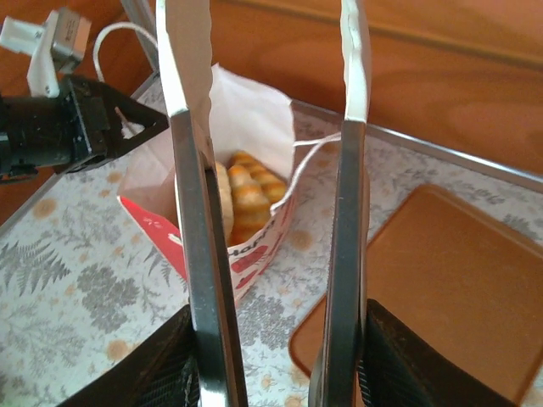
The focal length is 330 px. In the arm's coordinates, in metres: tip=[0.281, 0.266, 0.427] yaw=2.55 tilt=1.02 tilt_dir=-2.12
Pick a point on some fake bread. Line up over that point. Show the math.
Fake bread: pixel (250, 191)
Spot straight below the gripper: (301, 389)
Gap right in the picture ≈ -0.050 m
Gap up in the picture ≈ 0.218 m
Picture right, in the arm's axes = (cos(yaw), sin(yaw)) = (cos(2.55), sin(2.55)) = (-0.830, 0.558)
Picture up, in the arm's axes = (-sin(yaw), cos(yaw)) = (-0.558, -0.830)
Move = gap right * picture right + gap up * picture up = -0.050 * (-0.830, 0.558) + 0.218 * (-0.558, -0.830) = (-0.080, -0.209) m
New position = tip + move = (0.281, 0.266) + (-0.080, -0.209) = (0.201, 0.057) m
Length of the move = sqrt((-0.080)^2 + (-0.209)^2) = 0.224 m
Already lined up (within 0.02 m)? 0.224 >= 0.02, so no
